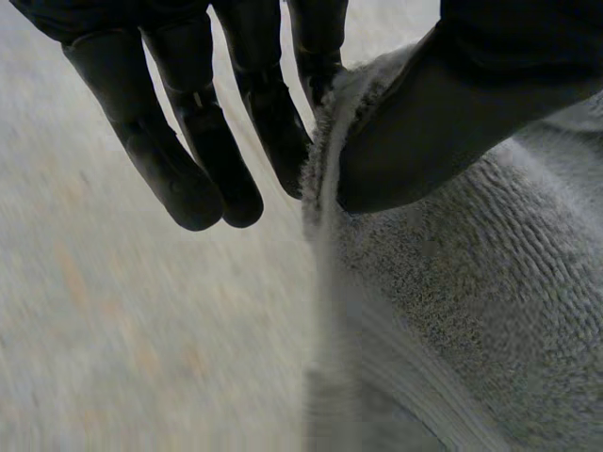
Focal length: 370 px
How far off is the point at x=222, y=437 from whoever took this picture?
48.7 cm.
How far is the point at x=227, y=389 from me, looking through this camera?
50.4 cm.
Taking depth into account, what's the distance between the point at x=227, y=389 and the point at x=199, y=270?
17.1 cm.
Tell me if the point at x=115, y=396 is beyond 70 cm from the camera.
No.
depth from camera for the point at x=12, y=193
55.6 cm.
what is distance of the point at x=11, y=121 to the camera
59.2 cm.
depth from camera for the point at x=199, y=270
54.4 cm.
